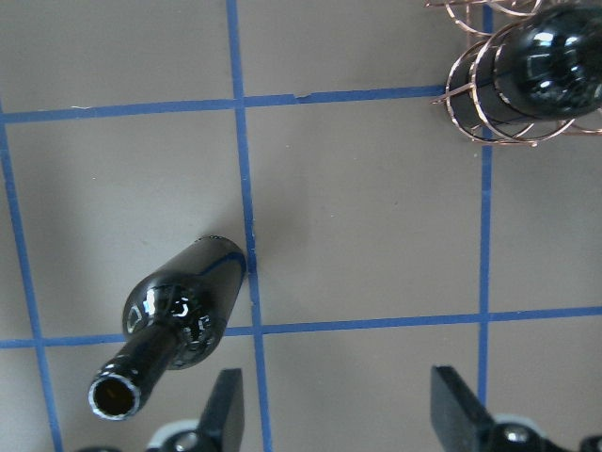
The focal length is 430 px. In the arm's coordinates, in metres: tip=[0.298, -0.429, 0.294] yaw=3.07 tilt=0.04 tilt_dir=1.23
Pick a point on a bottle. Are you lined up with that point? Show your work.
Bottle: at (176, 311)
Where the gripper would land: (318, 244)
Offset right in the picture ≈ -0.098 m
Offset up in the picture ≈ -0.013 m
Picture right, in the arm's axes = (cos(yaw), sin(yaw)) = (cos(3.07), sin(3.07)) = (-0.997, 0.072)
Picture up, in the arm's axes = (-sin(yaw), cos(yaw)) = (-0.072, -0.997)
Move = offset right × picture right + offset up × picture up = -0.098 × (-0.997, 0.072) + (-0.013) × (-0.072, -0.997) = (0.099, 0.006) m
Goal = tip + move = (0.298, -0.429) + (0.099, 0.006) = (0.397, -0.423) m
Distance to move = √(0.099² + 0.006²) = 0.099 m
Lined up (within 0.02 m)? 0.099 ≥ 0.02, so no
